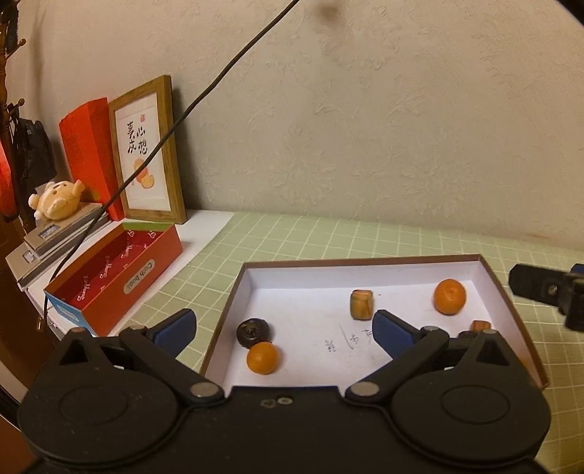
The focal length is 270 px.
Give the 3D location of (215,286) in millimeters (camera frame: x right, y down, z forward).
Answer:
(-104, 58, 388)

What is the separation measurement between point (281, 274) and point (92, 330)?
28.5cm

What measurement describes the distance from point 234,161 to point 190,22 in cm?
34.0

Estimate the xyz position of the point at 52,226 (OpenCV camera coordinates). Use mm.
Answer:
(-677, -59, 568)

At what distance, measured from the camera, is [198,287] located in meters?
0.392

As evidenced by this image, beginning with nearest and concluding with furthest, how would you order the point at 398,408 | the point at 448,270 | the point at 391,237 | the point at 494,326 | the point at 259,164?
the point at 398,408 < the point at 494,326 < the point at 448,270 < the point at 391,237 < the point at 259,164

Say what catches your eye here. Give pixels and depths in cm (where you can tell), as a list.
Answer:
- brown cube [361, 305]: 28.6 cm
- small orange [262, 358]: 24.9 cm
- red box [120, 270]
- shallow white tray [365, 272]: 33.5 cm

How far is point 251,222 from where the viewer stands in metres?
0.531

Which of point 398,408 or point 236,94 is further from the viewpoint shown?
point 236,94

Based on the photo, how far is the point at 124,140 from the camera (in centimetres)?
57.5

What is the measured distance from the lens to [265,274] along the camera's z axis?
35.8cm

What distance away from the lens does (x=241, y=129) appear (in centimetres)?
50.6

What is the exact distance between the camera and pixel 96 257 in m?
0.452

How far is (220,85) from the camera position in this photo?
0.466m

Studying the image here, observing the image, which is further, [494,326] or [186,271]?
[186,271]

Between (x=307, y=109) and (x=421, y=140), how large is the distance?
0.675 feet

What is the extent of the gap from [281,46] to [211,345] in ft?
1.566

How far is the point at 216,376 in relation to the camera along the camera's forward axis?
239 millimetres
